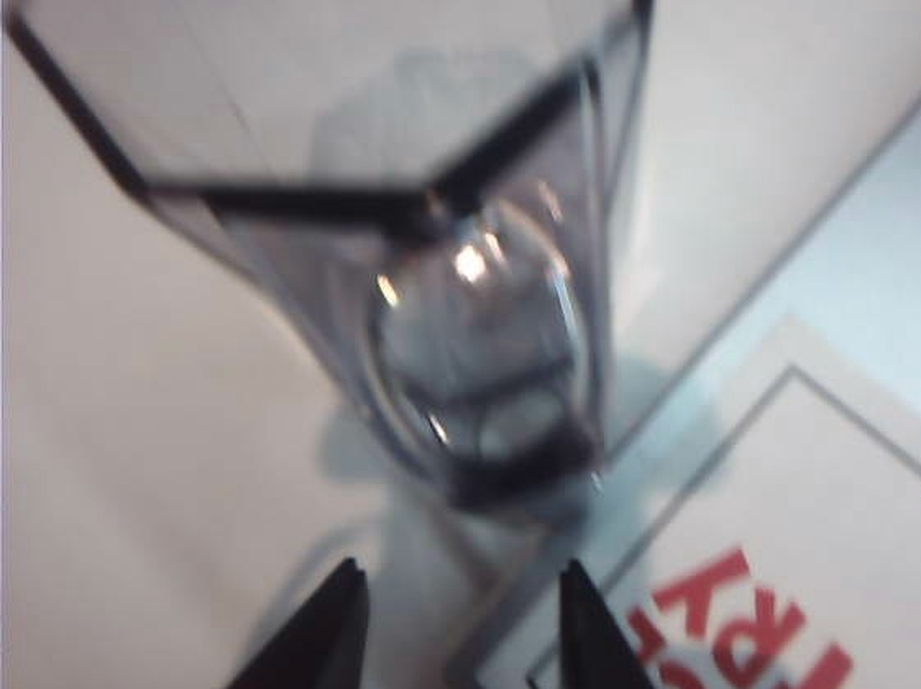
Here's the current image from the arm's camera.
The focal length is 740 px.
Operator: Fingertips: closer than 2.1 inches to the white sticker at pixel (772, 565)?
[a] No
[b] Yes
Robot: a
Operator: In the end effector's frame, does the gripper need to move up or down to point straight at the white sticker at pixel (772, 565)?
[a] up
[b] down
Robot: b
